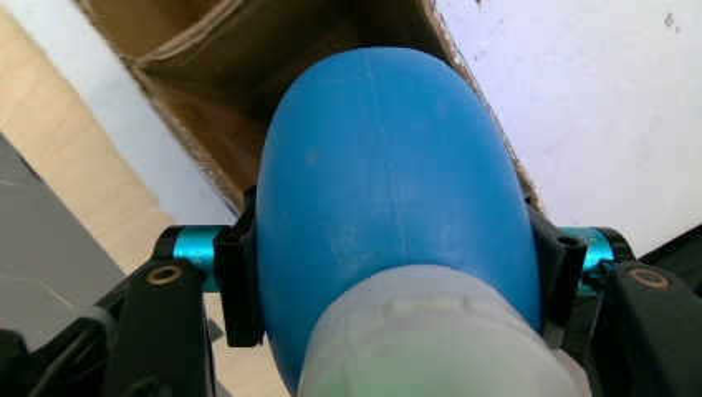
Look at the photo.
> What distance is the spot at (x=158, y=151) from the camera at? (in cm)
30.7 cm
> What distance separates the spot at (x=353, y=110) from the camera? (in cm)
8.2 cm
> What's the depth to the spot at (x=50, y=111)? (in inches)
12.2 in
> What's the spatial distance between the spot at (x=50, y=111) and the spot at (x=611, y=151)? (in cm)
47.4 cm
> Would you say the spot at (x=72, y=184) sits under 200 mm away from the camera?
nope
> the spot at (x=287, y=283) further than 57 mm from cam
yep
